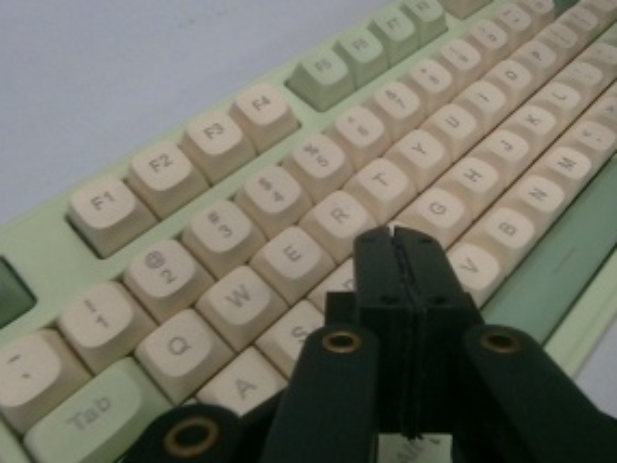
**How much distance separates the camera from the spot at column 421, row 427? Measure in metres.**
About 0.07 m from the camera.

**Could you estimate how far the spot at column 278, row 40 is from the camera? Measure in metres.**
The spot at column 278, row 40 sits about 0.24 m away.

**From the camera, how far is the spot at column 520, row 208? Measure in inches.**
Somewhere near 6 in.

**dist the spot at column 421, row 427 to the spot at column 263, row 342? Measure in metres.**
The distance is about 0.06 m.

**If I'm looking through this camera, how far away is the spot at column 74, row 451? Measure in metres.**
Estimated at 0.10 m.

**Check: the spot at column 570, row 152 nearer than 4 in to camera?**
No.

